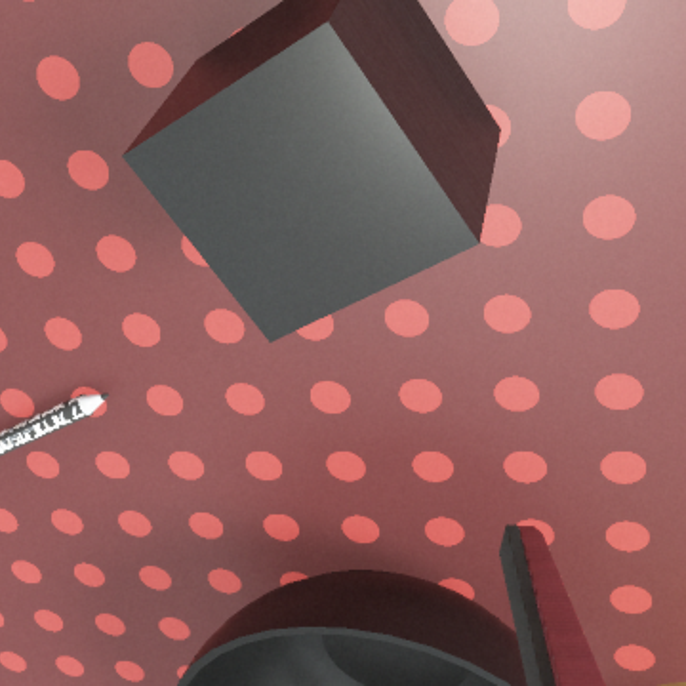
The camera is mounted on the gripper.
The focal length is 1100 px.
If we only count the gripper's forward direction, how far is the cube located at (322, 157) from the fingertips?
The approach-axis offset between the TCP and the cube located at (322, 157) is 10.7 cm.
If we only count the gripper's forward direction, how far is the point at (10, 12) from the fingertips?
The approach-axis offset between the TCP and the point at (10, 12) is 18.8 cm.
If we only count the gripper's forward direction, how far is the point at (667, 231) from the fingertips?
The approach-axis offset between the TCP and the point at (667, 231) is 14.0 cm.
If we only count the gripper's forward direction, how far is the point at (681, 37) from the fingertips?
The approach-axis offset between the TCP and the point at (681, 37) is 14.5 cm.
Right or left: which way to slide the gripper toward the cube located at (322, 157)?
The cube located at (322, 157) is positioned to the gripper's right.
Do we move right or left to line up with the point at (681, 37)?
To bring the tool in line with the point at (681, 37), nudge it right.
